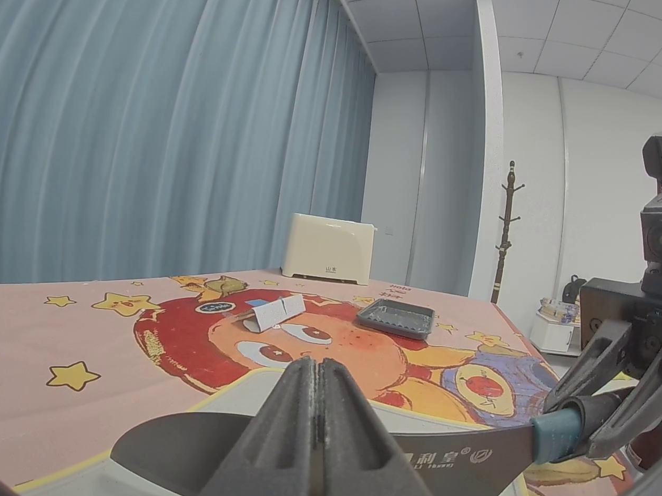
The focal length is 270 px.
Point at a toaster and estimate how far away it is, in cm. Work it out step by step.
Location: (324, 247)
Opposite edges: (287, 244), (372, 254)
Apparent size = sqrt((372 - 287)^2 + (254 - 244)^2) = 86 px
Actual size: about 21.9 cm
Distance = focal length * actual size / apparent size = 270 * 21.9 / 86 = 68.8 cm
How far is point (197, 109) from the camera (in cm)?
102.4
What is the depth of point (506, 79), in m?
2.311
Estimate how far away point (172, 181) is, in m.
0.969
